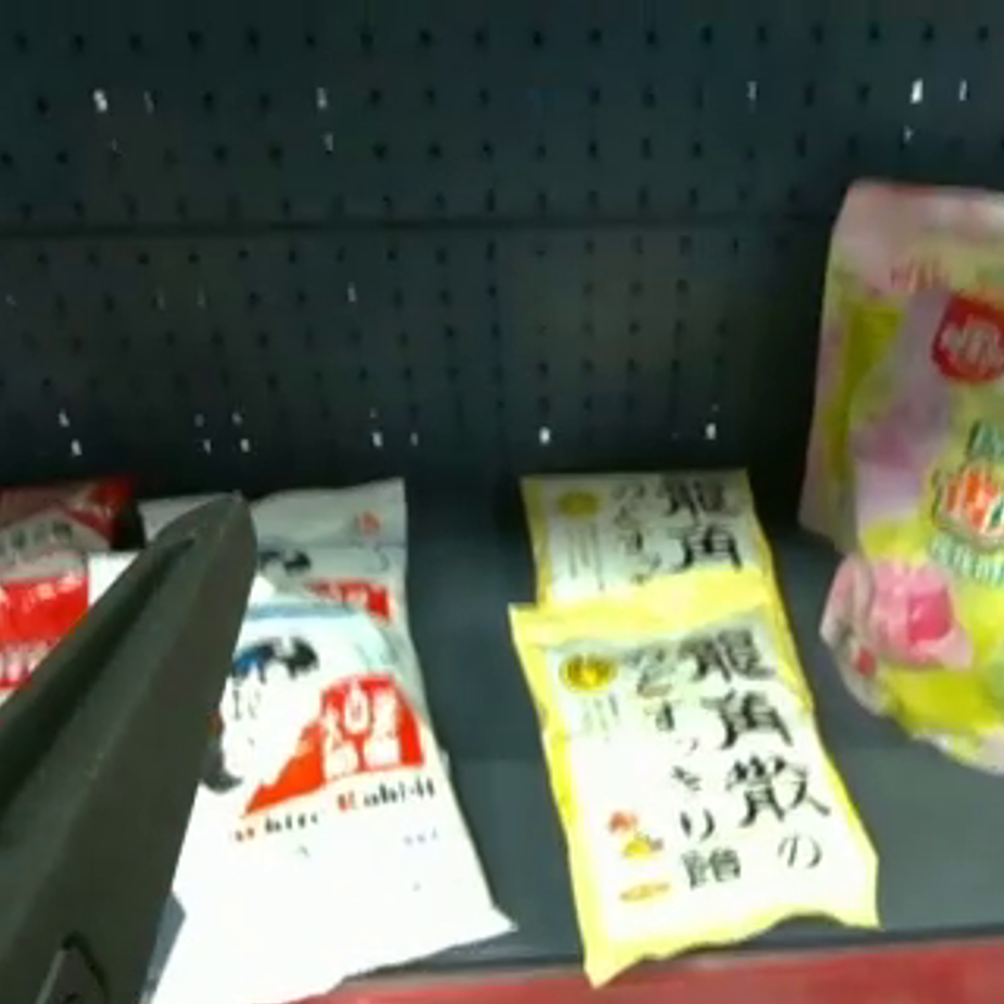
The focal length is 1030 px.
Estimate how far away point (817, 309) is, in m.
0.46
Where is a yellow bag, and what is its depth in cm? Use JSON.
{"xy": [694, 738], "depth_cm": 39.5}
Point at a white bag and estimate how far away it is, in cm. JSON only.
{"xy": [318, 754], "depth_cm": 36.1}
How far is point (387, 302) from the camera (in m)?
0.44
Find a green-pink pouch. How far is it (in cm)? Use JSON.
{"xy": [993, 440], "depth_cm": 35.6}
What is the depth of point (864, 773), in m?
0.41
